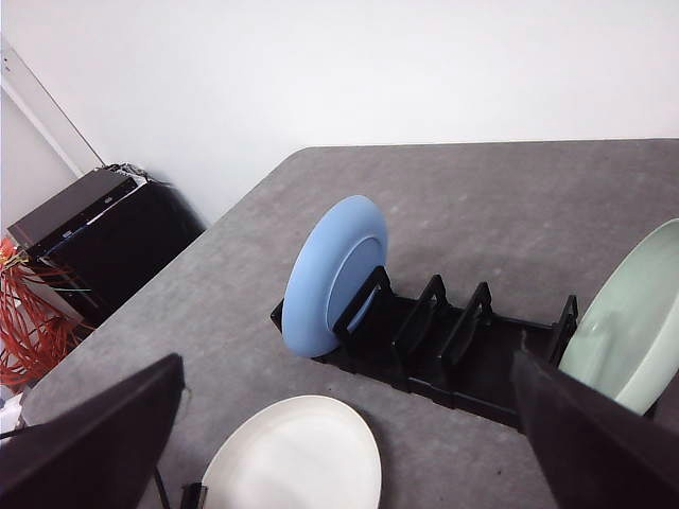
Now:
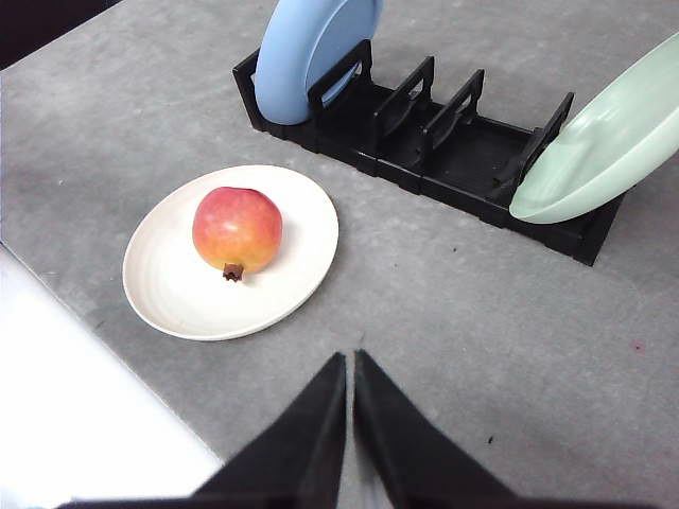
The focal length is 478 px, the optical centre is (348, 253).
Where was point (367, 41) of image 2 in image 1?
[380, 267]
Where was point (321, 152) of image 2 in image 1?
[358, 372]
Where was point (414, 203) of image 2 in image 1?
[451, 419]
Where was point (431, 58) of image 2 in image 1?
[437, 276]
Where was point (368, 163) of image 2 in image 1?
[401, 382]
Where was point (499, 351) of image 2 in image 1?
out of view
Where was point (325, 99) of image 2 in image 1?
[350, 326]
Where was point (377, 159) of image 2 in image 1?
[407, 378]
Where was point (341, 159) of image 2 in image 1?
[376, 378]
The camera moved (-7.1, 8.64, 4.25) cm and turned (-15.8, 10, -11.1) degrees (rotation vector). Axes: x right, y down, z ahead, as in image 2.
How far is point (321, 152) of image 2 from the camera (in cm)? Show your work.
Same point in image 1: (358, 372)
Lens distortion: small
Corrected for the turn = (358, 372) rotated by (15.8, -10, 11.1) degrees = (265, 231)
Parallax in y = 231 - 152 = 79 px
Pixels from centre = 231 - 253 = -22 px
Depth = (focal length × move down - pixels from centre × move ahead) / parallax = (478 × 8.64 - (-22) × 4.25) / 79 = (4129.92 - (-93.5)) / 79 = 4223.42 / 79 = 53.5 cm
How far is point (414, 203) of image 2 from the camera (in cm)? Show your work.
Same point in image 1: (451, 419)
Lens distortion: small
Corrected for the turn = (451, 419) rotated by (15.8, -10, 11.1) degrees = (344, 287)
Parallax in y = 287 - 203 = 84 px
Pixels from centre = 287 - 253 = 34 px
Depth = (focal length × move down - pixels from centre × move ahead) / parallax = (478 × 8.64 - 34 × 4.25) / 84 = (4129.92 - 144.5) / 84 = 3985.42 / 84 = 47.4 cm
